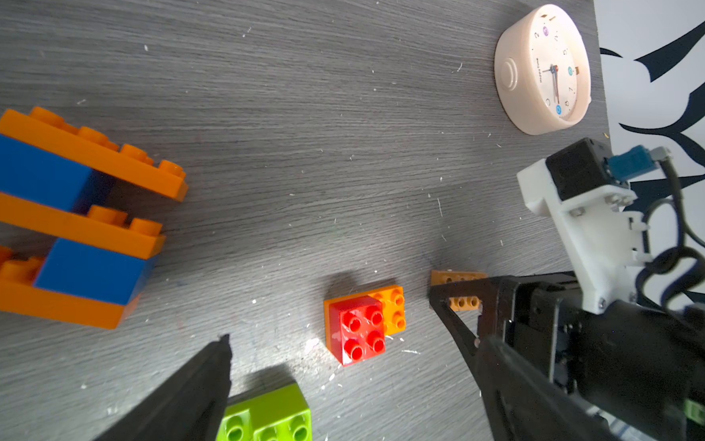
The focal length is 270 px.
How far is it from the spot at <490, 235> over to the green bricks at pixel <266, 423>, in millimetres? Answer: around 251 millimeters
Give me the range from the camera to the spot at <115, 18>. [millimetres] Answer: around 138 millimeters
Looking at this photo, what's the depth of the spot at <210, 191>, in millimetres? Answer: around 159 millimeters
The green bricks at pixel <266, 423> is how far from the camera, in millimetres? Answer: around 147 millimeters
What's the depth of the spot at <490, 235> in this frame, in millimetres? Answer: around 284 millimeters
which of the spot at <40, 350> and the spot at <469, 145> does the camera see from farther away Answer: the spot at <469, 145>
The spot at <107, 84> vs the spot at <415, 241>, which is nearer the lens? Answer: the spot at <107, 84>
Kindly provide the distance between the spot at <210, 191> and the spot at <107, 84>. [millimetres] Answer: around 72 millimeters
